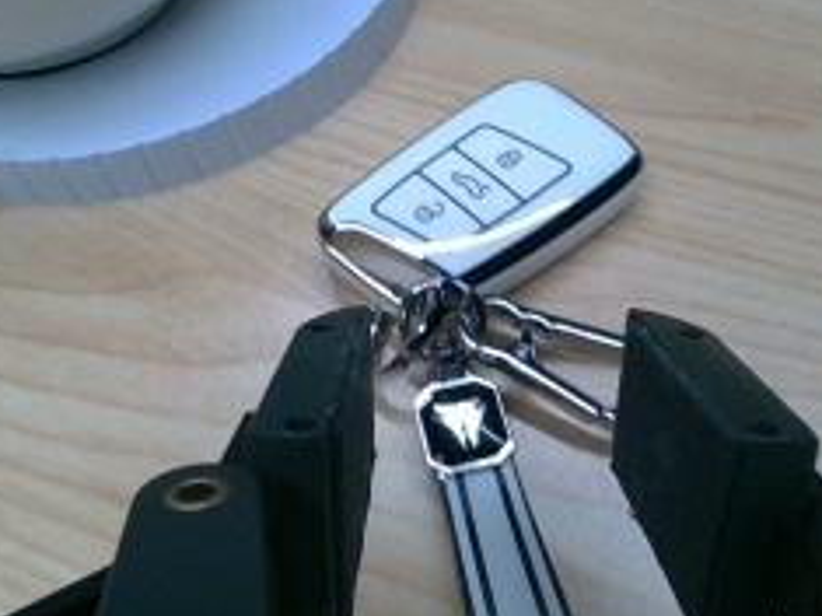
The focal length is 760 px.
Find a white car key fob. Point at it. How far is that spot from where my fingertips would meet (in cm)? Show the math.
Where the fingertips would meet: at (496, 390), depth ≈ 11.2 cm
White car key fob: at (484, 197), depth ≈ 15.7 cm
Ahead = object depth − fingertip depth = 15.7 − 11.2 = 4.5 cm
Right of the fingertips ≈ 0.1 cm
Down from the fingertips ≈ -3.7 cm
Straight-line distance = √(ahead² + right² + down²) = √(4.5² + 0.1² + (-3.7)²) = 5.8 cm
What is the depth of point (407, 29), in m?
0.209
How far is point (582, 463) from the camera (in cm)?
14.4
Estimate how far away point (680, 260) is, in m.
0.165
